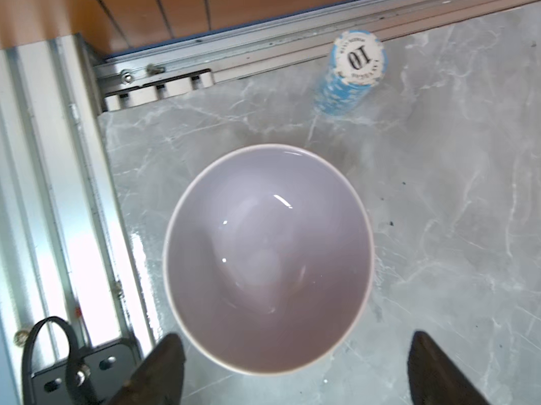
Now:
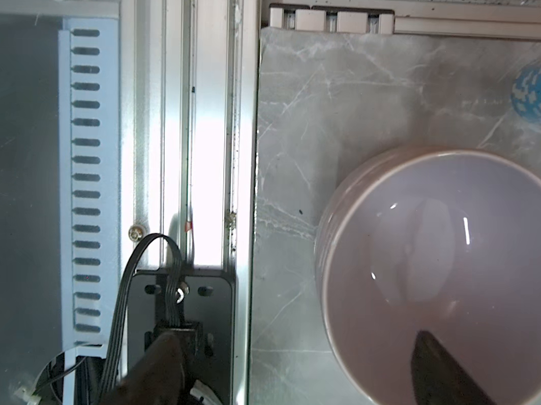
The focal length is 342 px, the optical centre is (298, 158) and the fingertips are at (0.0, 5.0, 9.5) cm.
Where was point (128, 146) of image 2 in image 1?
out of view
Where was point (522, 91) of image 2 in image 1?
[317, 95]
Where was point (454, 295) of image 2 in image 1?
[303, 261]
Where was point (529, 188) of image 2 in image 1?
[301, 159]
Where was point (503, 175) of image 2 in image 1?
[280, 156]
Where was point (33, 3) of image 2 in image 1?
out of view
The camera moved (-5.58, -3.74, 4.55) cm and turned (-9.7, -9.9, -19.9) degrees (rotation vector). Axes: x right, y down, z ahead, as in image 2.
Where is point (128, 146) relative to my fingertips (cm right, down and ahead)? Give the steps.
In image 1: out of view, so can't triangulate
Depth ≈ 22.3 cm
Right of the camera = (x − centre x) × depth ÷ focal length = (128 − 298) × 22.3 ÷ 342 = -11.1 cm
Down from the camera = (y − centre y) × depth ÷ focal length = (146 − 158) × 22.3 ÷ 342 = -0.8 cm
From the fingertips = (right, down, depth) − fingertips = (-11.1, -0.8, 22.3) − (0.0, 5.0, 9.5) = (-11.1, -5.8, 12.8) cm
Between the fingers? no
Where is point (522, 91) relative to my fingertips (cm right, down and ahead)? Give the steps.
In image 1: (317, 95)
Lens distortion: small
With the camera's turn undone = (317, 95) rotated by (9.7, 9.9, 19.9) degrees = (411, 53)
Disparity in x = 411 − 522 = -111 px
Pixels from centre = 411 − 298 = 113 px
Depth = (focal length × move right − pixels from centre × move ahead) ÷ disparity = (342 × (-5.58) − 113 × 4.55) ÷ (-111) = (-1908.36 − 514.15) ÷ (-111) = -2422.51 ÷ (-111) = 21.8 cm
Right of the camera ≈ 14.3 cm
Down from the camera ≈ -4.0 cm
From the fingertips = (right, down, depth) − fingertips = (14.3, -4.0, 21.8) − (0.0, 5.0, 9.5) = (14.3, -9.0, 12.3) cm
Between the fingers? no
